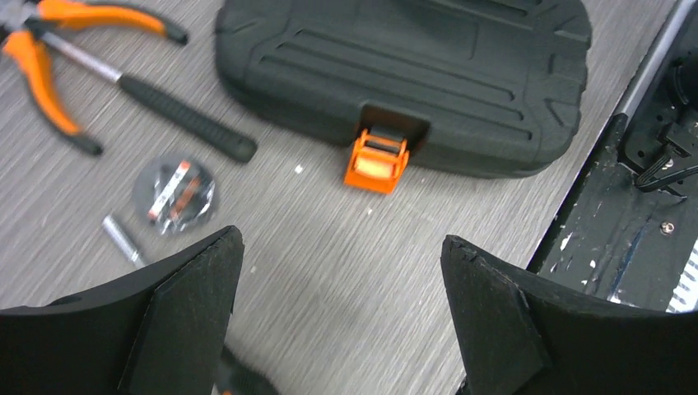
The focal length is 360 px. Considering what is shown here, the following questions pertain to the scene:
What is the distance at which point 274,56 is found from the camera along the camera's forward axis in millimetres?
211

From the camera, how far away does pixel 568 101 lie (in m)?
0.232

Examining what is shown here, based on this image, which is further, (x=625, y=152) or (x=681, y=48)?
(x=681, y=48)

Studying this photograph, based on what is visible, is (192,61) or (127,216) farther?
(192,61)

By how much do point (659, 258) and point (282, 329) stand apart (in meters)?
0.309

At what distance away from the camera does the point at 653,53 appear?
1.073 feet

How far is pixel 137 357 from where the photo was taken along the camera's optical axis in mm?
75

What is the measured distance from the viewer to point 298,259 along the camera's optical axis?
0.260 metres

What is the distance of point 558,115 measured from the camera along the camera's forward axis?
0.752 ft

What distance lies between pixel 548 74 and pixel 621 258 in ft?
0.559

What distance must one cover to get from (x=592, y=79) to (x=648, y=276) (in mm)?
176

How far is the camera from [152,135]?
0.857 feet

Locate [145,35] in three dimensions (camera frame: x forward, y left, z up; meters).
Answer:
(0.273, 0.158, 0.126)

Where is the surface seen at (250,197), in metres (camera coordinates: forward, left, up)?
(0.263, 0.073, 0.000)

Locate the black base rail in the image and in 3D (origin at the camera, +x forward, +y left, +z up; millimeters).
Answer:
(625, 213), at (297, -233, -13)

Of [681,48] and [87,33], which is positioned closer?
[87,33]

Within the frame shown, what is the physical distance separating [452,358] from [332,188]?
15.4 centimetres

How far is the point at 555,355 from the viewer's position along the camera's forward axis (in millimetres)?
69
